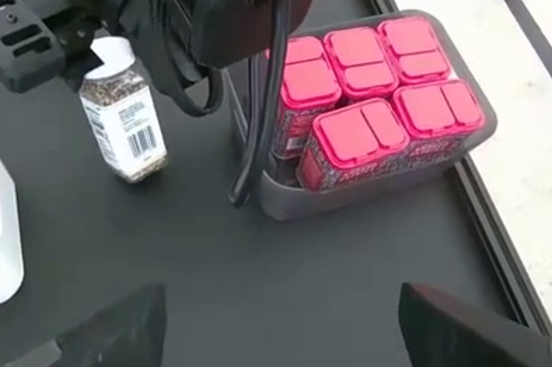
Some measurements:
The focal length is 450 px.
in gripper-cam coordinates, is the white-capped jar at pixel 116,95 an up move or a down move?
up

Does the white-capped jar at pixel 116,95 lie on the left-hand or right-hand side of the gripper?
left

Tell the distance of the fingers tips to the white cap at pixel 114,51. [mm]
268 millimeters

Going 120 millimeters along the direction the fingers point: short of the white-capped jar at pixel 116,95 still?
yes

